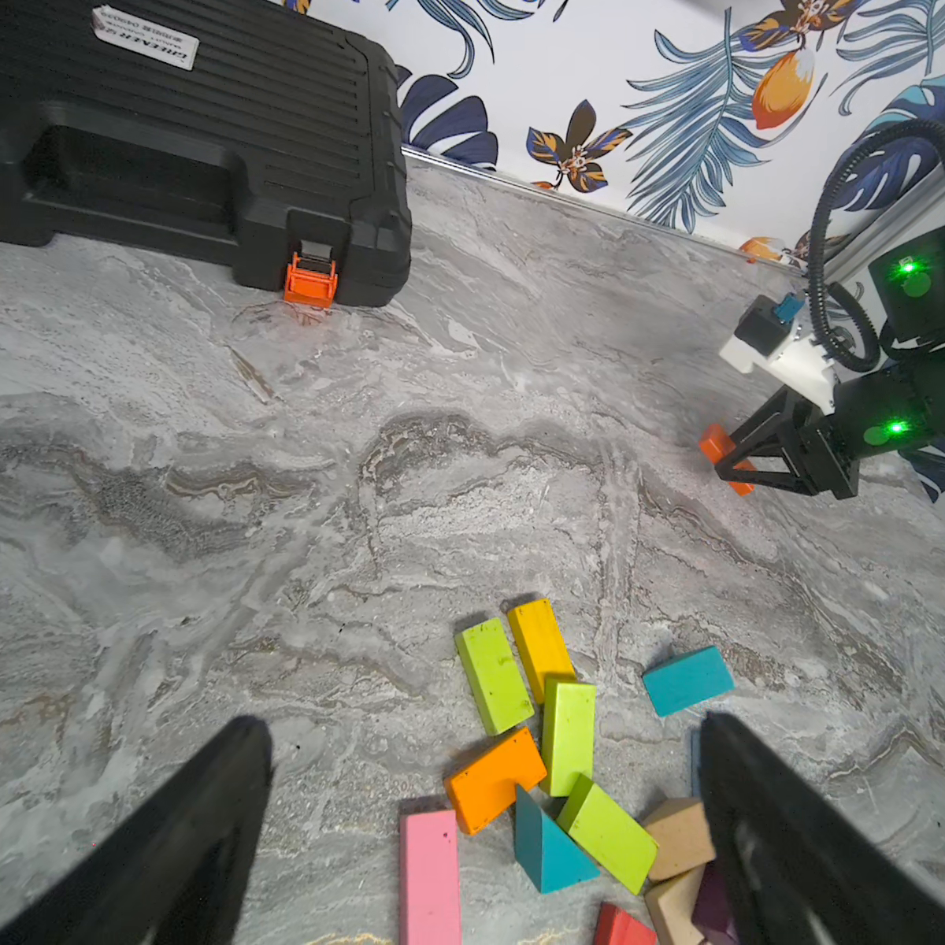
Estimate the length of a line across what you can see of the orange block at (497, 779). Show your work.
Real span ≈ 5.9 cm
Endpoints: (455, 810), (538, 751)
Span in the image = √((538 - 455)² + (810 - 751)²) = 102 px
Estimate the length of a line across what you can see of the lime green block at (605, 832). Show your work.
Real span ≈ 6.5 cm
Endpoints: (569, 797), (648, 872)
Span in the image = √((648 - 569)² + (872 - 797)²) = 109 px
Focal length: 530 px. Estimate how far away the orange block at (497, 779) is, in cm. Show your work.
Depth = focal length × real span / span in the image = 530 × 5.9 / 102 = 30.7 cm
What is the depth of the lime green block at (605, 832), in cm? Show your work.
Depth = focal length × real span / span in the image = 530 × 6.5 / 109 = 31.6 cm
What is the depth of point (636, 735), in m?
0.38
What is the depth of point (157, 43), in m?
0.39
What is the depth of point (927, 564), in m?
0.61
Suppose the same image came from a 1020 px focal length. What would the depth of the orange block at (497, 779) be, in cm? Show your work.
Depth = focal length × real span / span in the image = 1020 × 5.9 / 102 = 59.0 cm
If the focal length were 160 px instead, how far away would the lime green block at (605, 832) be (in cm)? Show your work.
Depth = focal length × real span / span in the image = 160 × 6.5 / 109 = 9.5 cm
